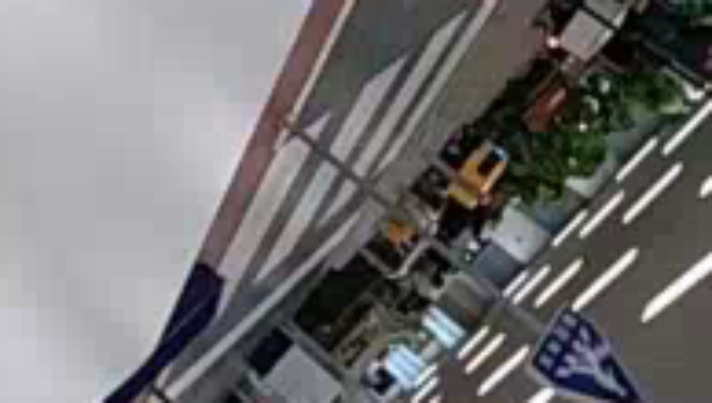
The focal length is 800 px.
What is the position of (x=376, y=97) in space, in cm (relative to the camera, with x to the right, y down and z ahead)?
(10.7, -66.7, 509.8)

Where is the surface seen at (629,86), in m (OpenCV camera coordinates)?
(3.274, -1.435, 10.288)

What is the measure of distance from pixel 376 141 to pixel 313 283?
3158 mm

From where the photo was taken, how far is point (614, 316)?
26.247ft

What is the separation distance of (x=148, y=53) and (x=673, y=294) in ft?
23.458

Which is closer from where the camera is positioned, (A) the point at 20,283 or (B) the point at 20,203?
(B) the point at 20,203

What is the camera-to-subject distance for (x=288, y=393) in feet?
28.464

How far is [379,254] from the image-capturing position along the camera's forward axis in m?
9.221

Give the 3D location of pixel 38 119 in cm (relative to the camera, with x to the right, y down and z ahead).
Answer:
(-17.1, -4.4, 40.5)

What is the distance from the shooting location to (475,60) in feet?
24.236

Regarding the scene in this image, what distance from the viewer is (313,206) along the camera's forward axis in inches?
229.92

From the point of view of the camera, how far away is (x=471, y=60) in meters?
7.264

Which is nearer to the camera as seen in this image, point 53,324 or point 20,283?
point 20,283

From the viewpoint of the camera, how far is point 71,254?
1.873 ft

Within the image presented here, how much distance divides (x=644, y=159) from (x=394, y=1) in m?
7.418

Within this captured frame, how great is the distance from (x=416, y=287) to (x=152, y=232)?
9108mm

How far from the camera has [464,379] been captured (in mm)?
9713

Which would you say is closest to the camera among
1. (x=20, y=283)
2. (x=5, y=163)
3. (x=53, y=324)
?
(x=5, y=163)

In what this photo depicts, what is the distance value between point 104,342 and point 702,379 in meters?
5.267

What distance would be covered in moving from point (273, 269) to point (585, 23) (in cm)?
420.2

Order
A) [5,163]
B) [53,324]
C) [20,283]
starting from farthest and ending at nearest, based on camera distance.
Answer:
[53,324], [20,283], [5,163]

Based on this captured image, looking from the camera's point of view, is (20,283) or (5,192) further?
(20,283)

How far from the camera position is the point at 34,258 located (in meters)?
0.523
